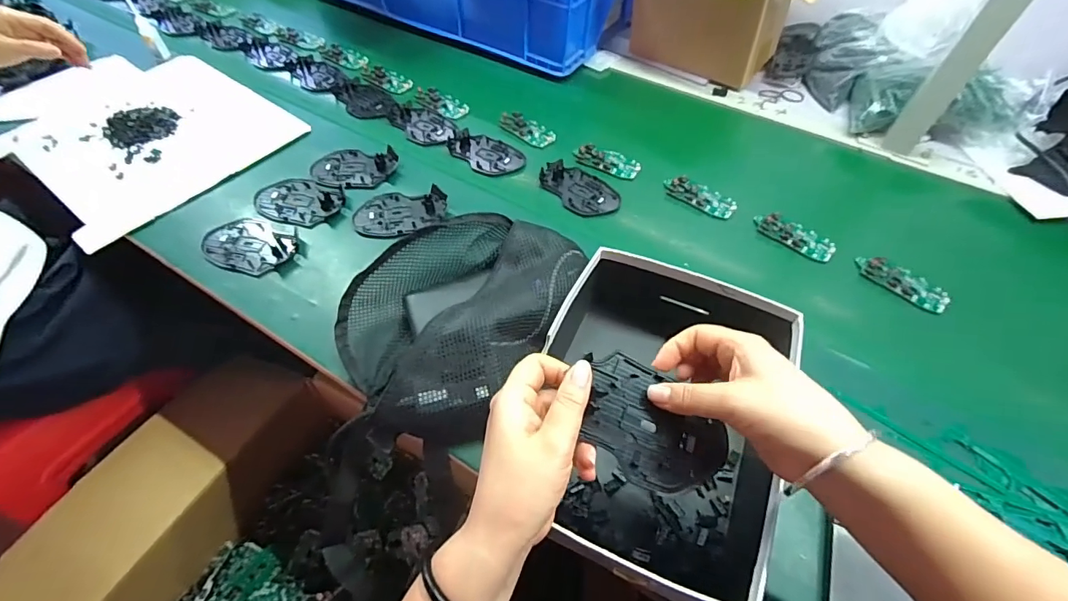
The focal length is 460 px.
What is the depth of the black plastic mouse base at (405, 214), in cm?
58.7
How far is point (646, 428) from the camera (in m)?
0.31
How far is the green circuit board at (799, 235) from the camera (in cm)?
58.1
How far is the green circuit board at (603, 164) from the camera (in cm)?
66.3
